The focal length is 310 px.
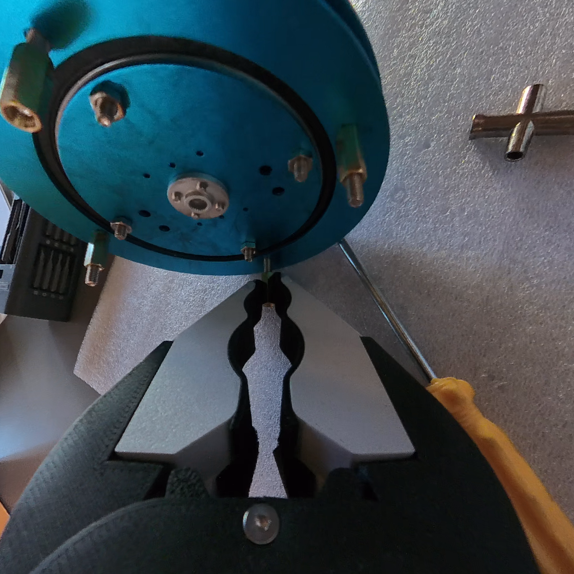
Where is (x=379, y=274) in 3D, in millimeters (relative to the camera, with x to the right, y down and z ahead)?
(39, -4, 134)

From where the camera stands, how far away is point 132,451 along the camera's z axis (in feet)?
0.199

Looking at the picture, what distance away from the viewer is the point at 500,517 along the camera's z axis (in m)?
0.053

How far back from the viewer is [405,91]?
0.149 meters

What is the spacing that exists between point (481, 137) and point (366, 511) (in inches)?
5.50

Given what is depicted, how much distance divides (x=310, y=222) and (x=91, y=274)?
0.080 m

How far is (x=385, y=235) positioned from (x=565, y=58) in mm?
86

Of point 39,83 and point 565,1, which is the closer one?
point 39,83

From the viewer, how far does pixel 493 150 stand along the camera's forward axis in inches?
5.02

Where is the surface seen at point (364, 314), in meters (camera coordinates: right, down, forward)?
(0.032, 0.012, 0.132)

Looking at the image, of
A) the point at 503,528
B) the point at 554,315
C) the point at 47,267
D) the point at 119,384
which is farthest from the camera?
the point at 47,267

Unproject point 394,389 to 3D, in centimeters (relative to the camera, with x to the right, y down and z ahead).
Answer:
(2.7, 2.7, 7.8)

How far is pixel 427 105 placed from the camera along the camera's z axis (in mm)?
143

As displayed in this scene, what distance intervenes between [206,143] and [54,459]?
8.1 centimetres

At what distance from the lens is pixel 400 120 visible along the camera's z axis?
0.146 metres

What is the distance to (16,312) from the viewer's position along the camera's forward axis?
19.2cm

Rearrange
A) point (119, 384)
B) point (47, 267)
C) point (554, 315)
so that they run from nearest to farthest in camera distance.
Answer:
point (119, 384), point (554, 315), point (47, 267)

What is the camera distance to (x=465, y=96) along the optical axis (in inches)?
5.39

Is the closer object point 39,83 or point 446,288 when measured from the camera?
point 39,83

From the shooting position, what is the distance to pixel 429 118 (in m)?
0.141

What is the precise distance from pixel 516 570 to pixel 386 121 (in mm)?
93

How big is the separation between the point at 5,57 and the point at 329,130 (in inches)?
2.80
